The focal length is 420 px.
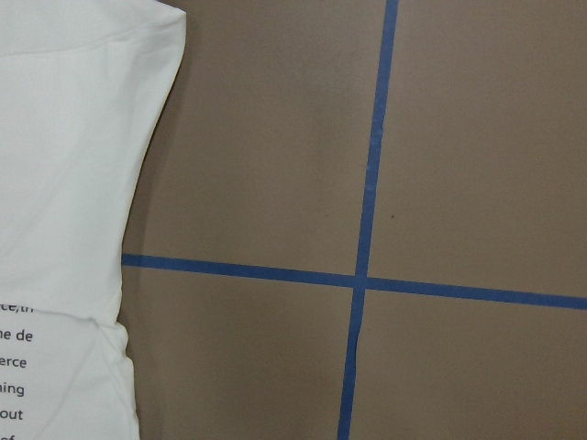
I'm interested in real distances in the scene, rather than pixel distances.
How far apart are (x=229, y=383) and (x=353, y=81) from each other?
0.878 ft

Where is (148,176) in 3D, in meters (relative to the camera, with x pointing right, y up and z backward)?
(-0.119, 0.034, -0.345)

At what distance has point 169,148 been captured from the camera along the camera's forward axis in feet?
1.132

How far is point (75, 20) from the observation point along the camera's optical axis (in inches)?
13.41

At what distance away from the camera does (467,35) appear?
1.136 ft

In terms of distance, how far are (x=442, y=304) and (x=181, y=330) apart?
8.49 inches

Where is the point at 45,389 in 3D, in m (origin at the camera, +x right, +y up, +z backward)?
(-0.201, -0.138, -0.341)

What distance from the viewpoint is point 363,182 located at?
34.7 centimetres

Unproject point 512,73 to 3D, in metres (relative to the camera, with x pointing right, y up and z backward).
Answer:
(0.178, 0.119, -0.347)

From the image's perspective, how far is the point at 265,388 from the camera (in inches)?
13.72

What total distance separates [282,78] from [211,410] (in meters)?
0.278

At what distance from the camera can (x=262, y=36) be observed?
34.5 centimetres

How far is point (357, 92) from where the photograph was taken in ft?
1.136

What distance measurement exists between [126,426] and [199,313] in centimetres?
10.7

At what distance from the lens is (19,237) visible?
0.339 m

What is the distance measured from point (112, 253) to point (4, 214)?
94 mm

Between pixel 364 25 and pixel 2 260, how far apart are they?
349 mm

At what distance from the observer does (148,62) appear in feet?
1.112
